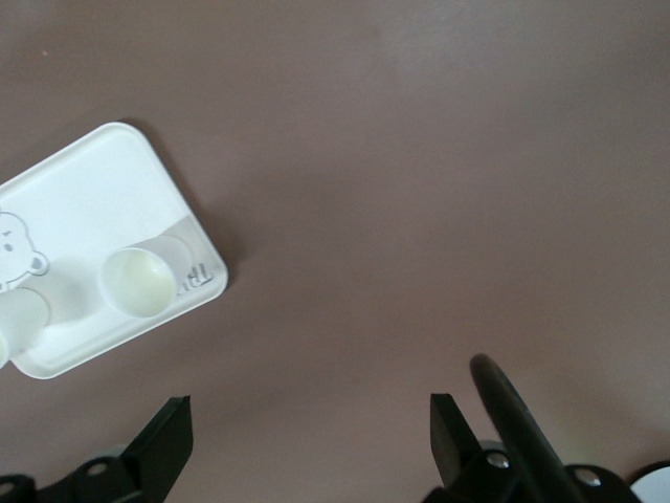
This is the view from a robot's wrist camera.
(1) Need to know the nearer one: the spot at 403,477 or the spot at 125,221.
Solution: The spot at 125,221
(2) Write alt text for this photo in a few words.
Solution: White tray with cups on brown surface
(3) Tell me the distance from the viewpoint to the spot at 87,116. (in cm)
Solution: 42.8cm
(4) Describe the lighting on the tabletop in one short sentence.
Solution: The light is soft and somewhat dim, with faint shadows and a mild sheen on the surface.
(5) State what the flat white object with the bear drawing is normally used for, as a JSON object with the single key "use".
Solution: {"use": "holding or carrying items such as cups and food"}
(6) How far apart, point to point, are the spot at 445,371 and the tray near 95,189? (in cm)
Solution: 47.3cm
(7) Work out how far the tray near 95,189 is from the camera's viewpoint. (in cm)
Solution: 45.2cm
